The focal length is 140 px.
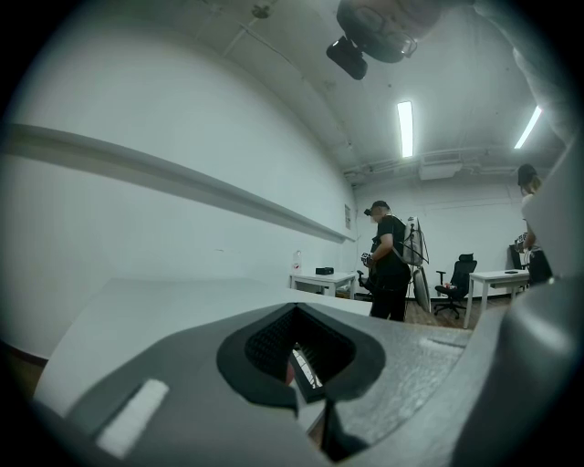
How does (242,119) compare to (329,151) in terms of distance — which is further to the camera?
(329,151)

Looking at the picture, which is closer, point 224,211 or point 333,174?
point 224,211

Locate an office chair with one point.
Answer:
(464,275)

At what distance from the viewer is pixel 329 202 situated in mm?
2299

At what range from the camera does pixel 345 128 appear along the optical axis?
2039 millimetres

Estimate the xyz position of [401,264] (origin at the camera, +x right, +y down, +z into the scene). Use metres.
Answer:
(0.912, 0.250, 0.971)

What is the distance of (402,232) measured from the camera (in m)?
1.02

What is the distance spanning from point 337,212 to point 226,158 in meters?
2.07

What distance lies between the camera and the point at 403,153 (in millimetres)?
1821

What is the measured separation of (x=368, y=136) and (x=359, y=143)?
0.24m

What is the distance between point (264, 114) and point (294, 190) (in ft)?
3.17

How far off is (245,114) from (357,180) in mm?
3093

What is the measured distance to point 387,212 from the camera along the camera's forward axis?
1277 mm

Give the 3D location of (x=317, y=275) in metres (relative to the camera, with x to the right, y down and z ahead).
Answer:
(0.290, 0.499, 1.637)

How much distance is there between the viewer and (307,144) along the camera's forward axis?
6.306ft

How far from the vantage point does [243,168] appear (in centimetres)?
106.7

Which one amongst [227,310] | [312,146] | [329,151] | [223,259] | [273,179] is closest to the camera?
[227,310]

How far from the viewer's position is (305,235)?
186.4cm
